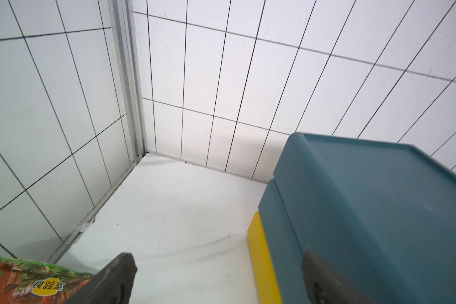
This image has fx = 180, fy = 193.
Query: Is the green snack bag at (26, 283) sitting left or right of the fingertips?
Result: left
Query: Is the drawer at (361, 204) sitting left or right of the fingertips?
Result: right
Query: After going 0.1 m forward, am I still short of the green snack bag at (26, 283)?
Result: No.
Query: how far do the fingers have to go forward to get to the drawer at (361, 204)
Measure in metres. Number only.
Result: 0.05
Query: In the end effector frame, what up/down move lines me up with the green snack bag at (26, 283), in metres? Number only. Use signs: + is up.
Result: -0.13
